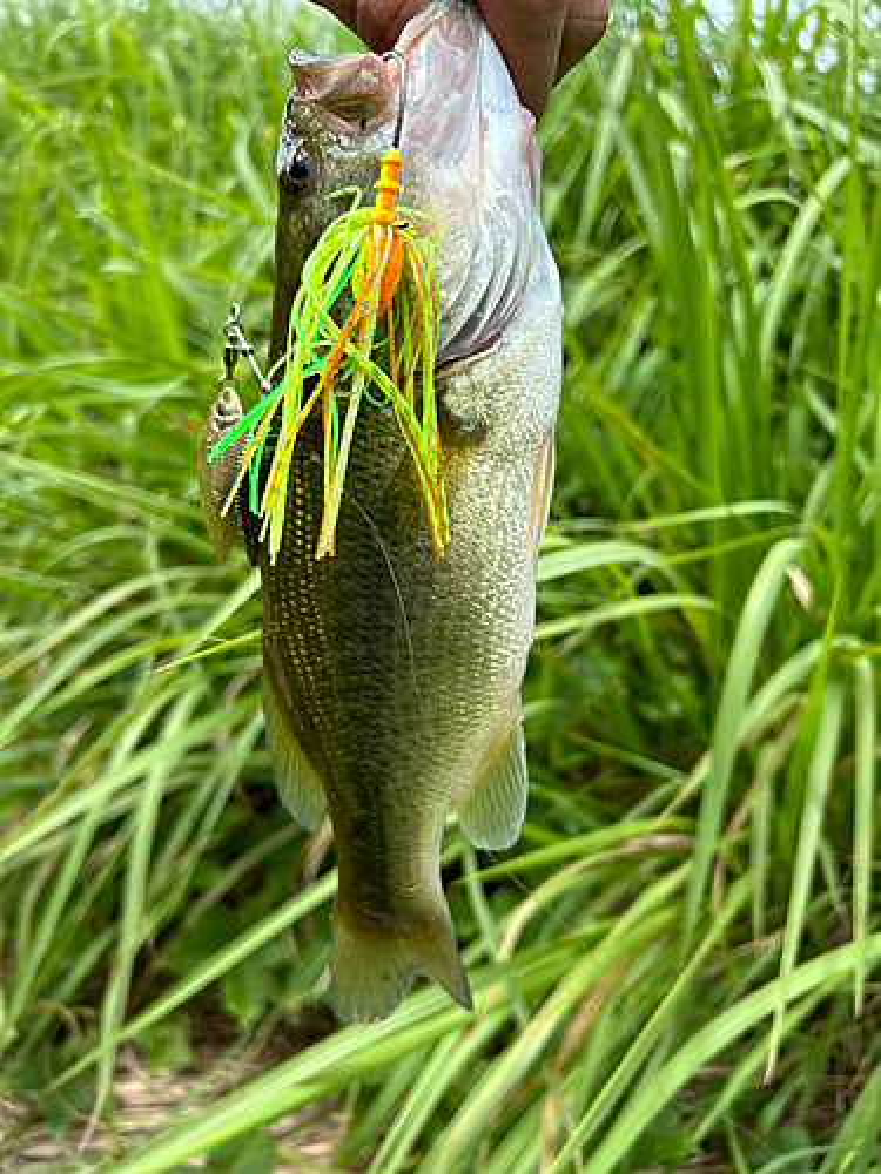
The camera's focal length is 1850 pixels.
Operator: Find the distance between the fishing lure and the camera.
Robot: 17.0 inches.
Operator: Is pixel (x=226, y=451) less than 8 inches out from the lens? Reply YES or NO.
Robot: NO
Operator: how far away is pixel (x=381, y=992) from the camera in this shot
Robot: Its depth is about 21.0 inches.
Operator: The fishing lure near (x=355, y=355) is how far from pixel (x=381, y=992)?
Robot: roughly 7.8 inches
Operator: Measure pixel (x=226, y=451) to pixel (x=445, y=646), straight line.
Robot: 3.0 inches or so.
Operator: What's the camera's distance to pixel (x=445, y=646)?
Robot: Its depth is about 19.0 inches.
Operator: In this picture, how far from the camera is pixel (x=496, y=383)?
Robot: Roughly 18.6 inches.
